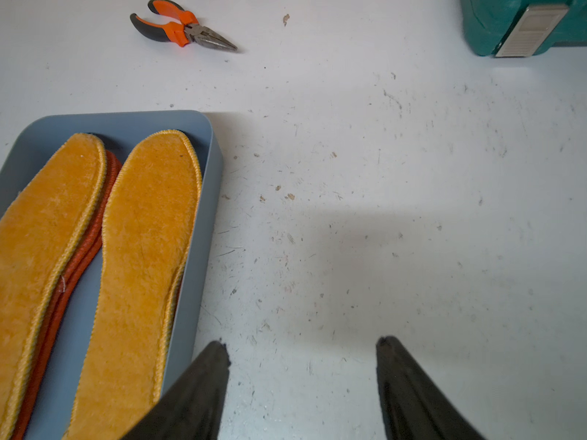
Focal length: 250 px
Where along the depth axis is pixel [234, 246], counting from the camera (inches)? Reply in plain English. It's roughly 8.4 inches from the lens.
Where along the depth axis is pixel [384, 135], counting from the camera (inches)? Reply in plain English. It's roughly 9.2 inches from the lens.
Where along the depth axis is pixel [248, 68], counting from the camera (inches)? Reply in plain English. It's roughly 11.2 inches from the lens.
